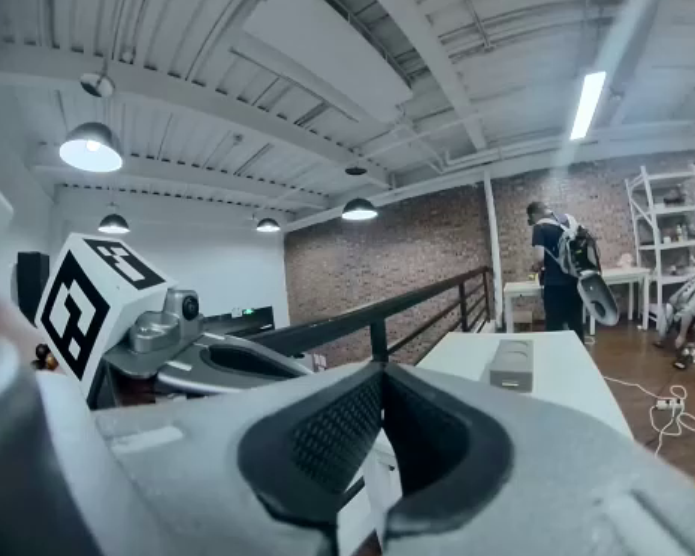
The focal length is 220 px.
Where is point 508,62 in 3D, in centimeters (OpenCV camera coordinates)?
(146.9, -205.3, 123.2)

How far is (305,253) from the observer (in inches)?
235.59

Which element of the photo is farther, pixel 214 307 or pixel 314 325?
pixel 214 307

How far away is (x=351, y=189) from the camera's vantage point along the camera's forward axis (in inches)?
190.50

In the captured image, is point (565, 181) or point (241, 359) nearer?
point (241, 359)

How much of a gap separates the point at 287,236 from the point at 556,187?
638.5 cm

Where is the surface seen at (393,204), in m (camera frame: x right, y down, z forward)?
(0.883, -1.439, 4.163)

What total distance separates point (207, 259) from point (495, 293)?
5933mm

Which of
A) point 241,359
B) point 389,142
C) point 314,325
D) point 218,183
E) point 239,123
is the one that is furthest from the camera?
point 218,183

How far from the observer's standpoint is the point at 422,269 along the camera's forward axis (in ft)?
12.69

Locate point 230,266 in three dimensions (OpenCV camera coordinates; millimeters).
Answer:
(-2890, -234, 5424)

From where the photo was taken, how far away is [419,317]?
384.6 centimetres

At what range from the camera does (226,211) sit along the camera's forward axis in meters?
5.24

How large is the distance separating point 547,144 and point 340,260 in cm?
448.2

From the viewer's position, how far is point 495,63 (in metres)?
1.30

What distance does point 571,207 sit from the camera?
85.27 inches

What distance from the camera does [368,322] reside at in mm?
874

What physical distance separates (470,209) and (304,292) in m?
4.51

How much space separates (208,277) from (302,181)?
3.14 m

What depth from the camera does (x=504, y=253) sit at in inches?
115.71

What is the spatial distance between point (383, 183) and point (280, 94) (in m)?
2.45

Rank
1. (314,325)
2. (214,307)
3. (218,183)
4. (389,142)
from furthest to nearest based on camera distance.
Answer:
1. (214,307)
2. (218,183)
3. (389,142)
4. (314,325)
